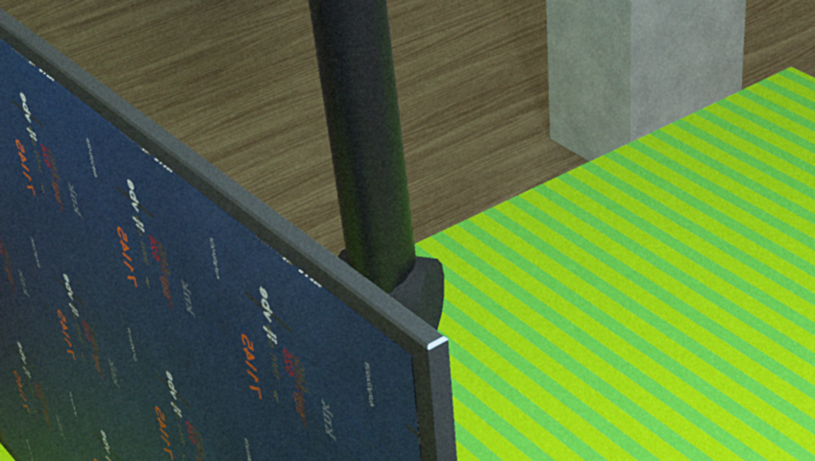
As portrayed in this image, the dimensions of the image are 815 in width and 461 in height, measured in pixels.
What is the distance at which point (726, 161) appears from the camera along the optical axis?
148.4 cm

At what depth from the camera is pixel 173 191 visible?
0.615 meters

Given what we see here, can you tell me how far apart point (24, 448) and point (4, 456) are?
23.5 cm

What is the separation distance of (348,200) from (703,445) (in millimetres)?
344

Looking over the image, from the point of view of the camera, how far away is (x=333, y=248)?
8.821 ft

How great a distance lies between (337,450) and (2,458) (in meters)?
0.697

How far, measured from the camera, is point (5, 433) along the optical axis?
1.020m

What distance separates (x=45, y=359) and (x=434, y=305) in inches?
12.21

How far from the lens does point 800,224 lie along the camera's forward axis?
139.2 centimetres

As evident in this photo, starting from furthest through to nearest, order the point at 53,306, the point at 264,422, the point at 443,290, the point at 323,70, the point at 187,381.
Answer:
1. the point at 443,290
2. the point at 323,70
3. the point at 53,306
4. the point at 187,381
5. the point at 264,422

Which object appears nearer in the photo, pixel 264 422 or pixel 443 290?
pixel 264 422

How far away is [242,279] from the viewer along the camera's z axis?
0.593 metres

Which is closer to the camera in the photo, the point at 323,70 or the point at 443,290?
the point at 323,70

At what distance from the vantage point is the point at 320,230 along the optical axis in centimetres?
273.5

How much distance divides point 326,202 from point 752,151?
139.3 centimetres

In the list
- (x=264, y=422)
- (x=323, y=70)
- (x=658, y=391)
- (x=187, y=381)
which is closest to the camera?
(x=264, y=422)

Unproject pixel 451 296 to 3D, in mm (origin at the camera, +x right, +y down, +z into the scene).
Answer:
(37, 55, 1343)

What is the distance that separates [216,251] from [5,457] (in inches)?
26.58

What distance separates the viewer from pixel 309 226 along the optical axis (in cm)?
274.9

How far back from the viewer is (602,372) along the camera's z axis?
124.6 centimetres

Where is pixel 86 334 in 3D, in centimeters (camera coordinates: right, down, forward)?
(-15.7, 5.1, 78.5)

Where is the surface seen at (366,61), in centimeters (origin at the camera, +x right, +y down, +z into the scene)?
(-2.4, -10.1, 95.3)
